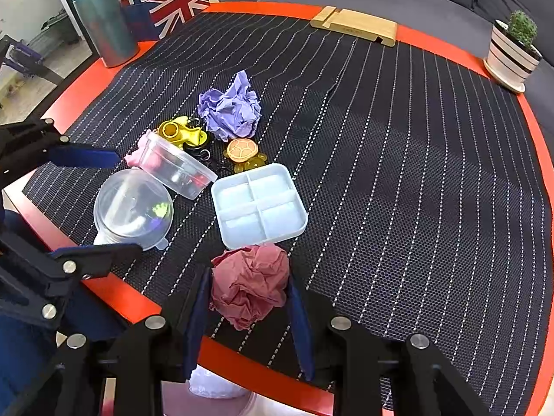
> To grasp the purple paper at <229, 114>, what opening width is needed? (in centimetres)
Approximately 4.9 centimetres
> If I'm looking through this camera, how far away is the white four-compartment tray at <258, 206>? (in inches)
Approximately 7.2 inches
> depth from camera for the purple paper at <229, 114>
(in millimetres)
Approximately 204 millimetres
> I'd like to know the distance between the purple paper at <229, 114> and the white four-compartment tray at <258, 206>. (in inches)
Approximately 3.1 inches
